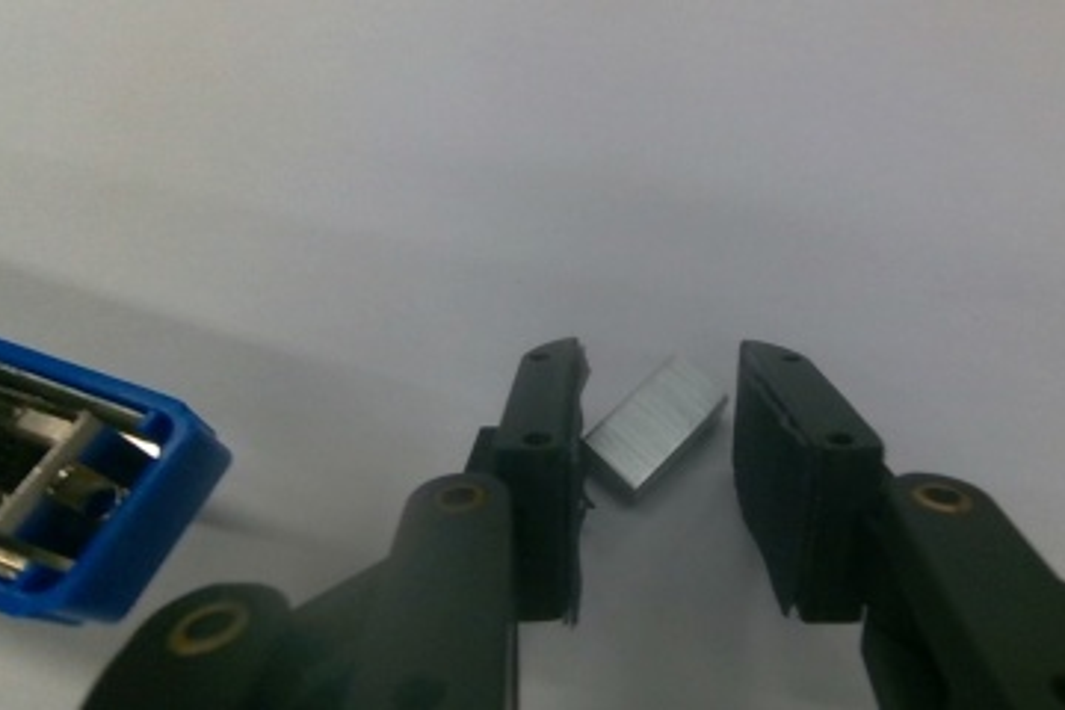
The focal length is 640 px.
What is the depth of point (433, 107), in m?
0.153
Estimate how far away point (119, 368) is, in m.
0.114
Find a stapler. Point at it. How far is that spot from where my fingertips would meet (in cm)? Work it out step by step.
Where the fingertips would meet: pixel (652, 403), depth ~ 11.2 cm
Stapler: pixel (81, 519), depth ~ 6.8 cm
Ahead = object depth - fingertip depth = 6.8 - 11.2 = -4.4 cm
Right of the fingertips ~ -6.5 cm
Down from the fingertips ~ 0.9 cm
Straight-line distance = sqrt(ahead**2 + right**2 + down**2) = sqrt((-4.4)**2 + (-6.5)**2 + 0.9**2) = 7.9 cm
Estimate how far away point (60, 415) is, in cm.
7.1
